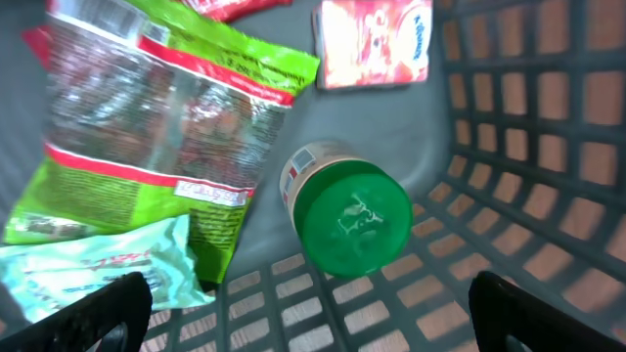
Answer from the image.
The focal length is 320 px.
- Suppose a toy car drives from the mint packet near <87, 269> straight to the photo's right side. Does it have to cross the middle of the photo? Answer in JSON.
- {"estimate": "yes"}
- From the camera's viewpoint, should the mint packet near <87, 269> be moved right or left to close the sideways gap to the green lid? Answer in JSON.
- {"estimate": "right"}
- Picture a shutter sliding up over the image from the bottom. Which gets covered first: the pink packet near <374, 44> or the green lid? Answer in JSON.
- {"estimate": "the green lid"}
